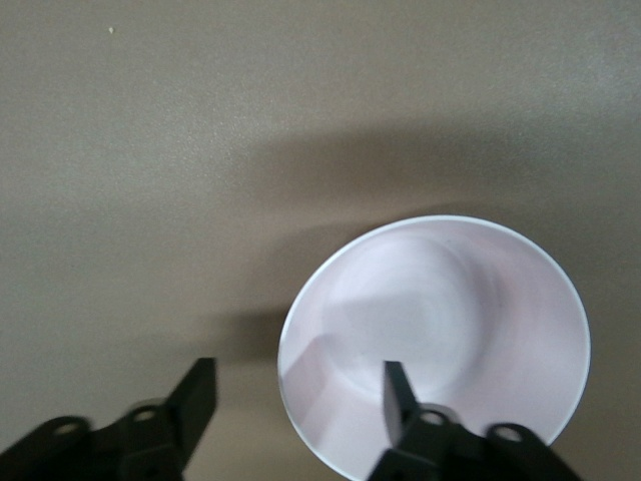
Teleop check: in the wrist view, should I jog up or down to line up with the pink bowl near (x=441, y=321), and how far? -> Up by 2.3 centimetres
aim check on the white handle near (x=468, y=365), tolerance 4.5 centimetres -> I don't see the white handle anywhere in the frame.
